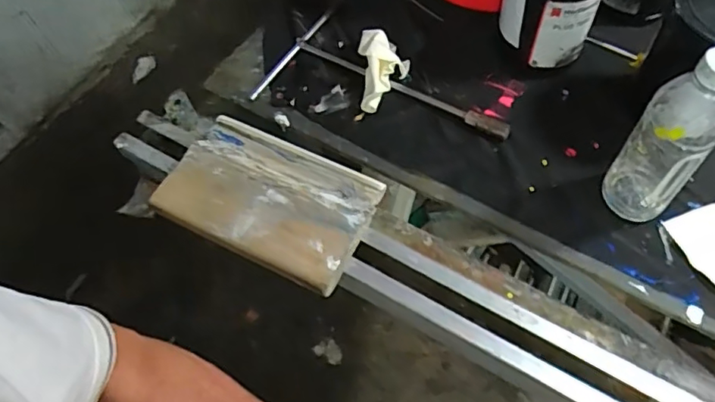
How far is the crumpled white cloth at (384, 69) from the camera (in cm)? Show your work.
Edge pixels: (369, 29), (374, 113)
Actual size: about 9.8 cm
Size in the image = sqrt((374 - 369)^2 + (113 - 29)^2) = 84 px
Focal length: about 550 px
Depth = focal length * actual size / size in the image = 550 * 9.8 / 84 = 64.2 cm
